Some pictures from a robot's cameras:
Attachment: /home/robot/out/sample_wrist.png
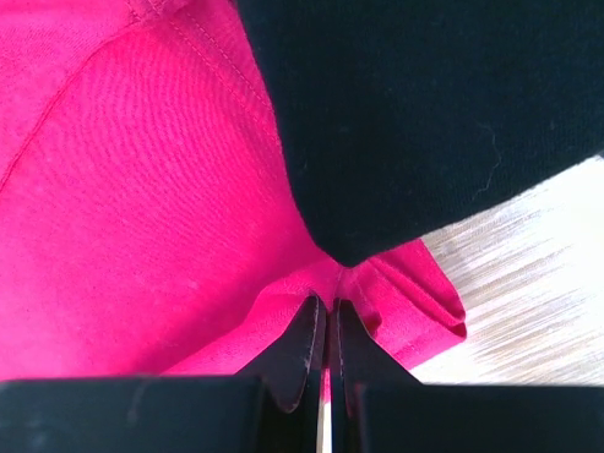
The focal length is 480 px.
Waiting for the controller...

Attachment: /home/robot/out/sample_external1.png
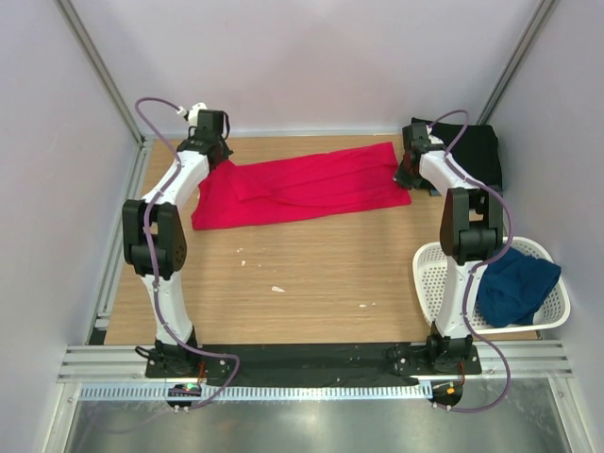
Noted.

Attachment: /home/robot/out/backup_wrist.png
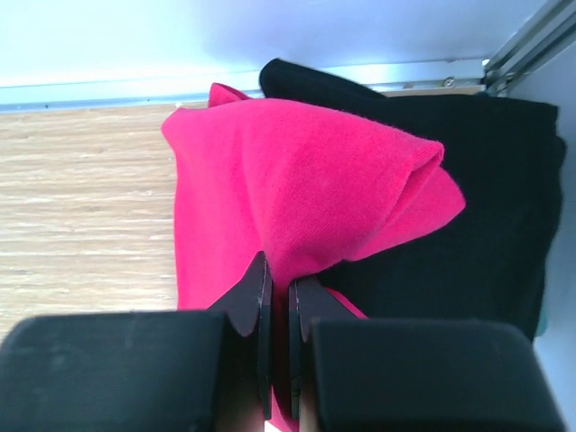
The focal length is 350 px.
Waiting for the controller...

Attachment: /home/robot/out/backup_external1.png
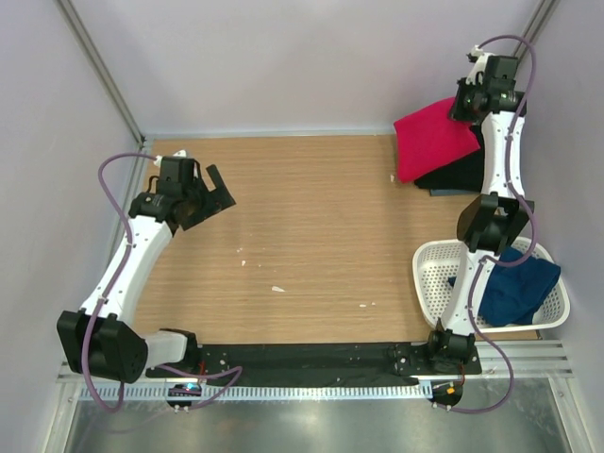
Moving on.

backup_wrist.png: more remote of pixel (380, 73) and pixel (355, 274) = pixel (380, 73)
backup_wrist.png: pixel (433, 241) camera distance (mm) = 289
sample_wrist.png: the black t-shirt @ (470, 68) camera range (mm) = 77
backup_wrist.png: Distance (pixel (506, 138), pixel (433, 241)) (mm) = 102
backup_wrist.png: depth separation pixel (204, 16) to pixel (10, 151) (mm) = 130
